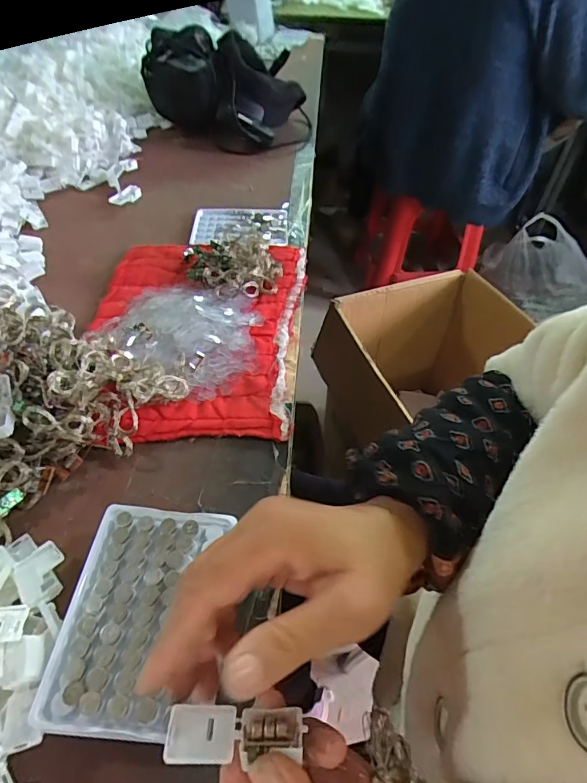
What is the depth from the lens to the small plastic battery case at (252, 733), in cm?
18.6
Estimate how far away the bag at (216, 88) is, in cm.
85.5
